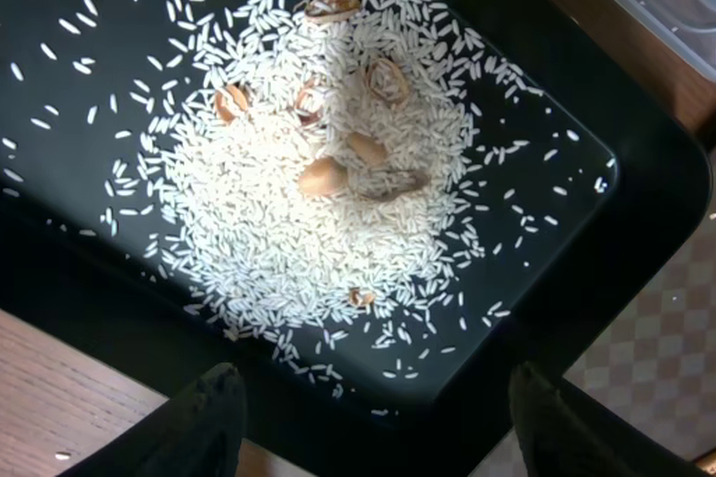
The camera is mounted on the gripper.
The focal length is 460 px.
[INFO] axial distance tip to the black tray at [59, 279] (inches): 2.9
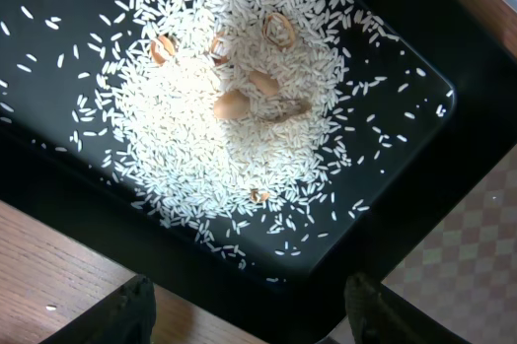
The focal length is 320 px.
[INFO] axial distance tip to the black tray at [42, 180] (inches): 3.1
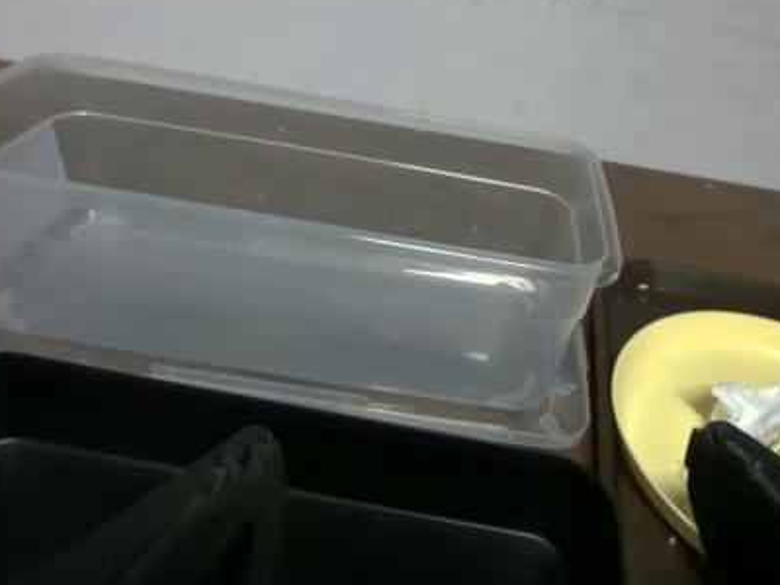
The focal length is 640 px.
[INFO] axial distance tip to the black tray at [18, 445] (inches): 5.0
